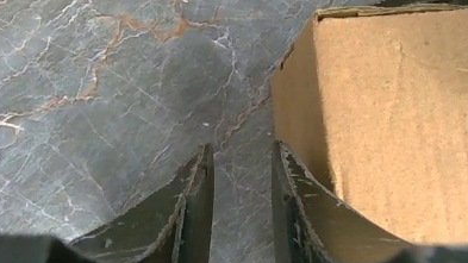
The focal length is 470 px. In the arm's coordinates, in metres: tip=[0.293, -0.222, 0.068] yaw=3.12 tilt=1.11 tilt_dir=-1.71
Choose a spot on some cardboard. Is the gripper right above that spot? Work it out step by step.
Cardboard: pixel (387, 94)
Spot straight below the gripper: (211, 169)
Error right in the picture ≈ 0.034 m
Error up in the picture ≈ 0.015 m
Picture right, in the arm's axes = (cos(yaw), sin(yaw)) = (cos(3.12), sin(3.12)) = (-1.000, 0.022)
Picture up, in the arm's axes = (-sin(yaw), cos(yaw)) = (-0.022, -1.000)
Move = error right × picture right + error up × picture up = 0.034 × (-1.000, 0.022) + 0.015 × (-0.022, -1.000) = (-0.034, -0.014) m
Target = tip + move = (0.293, -0.222) + (-0.034, -0.014) = (0.259, -0.236) m
Length of the move = √((-0.034)² + (-0.014)²) = 0.037 m
Lined up (within 0.02 m)? 0.037 ≥ 0.02, so no
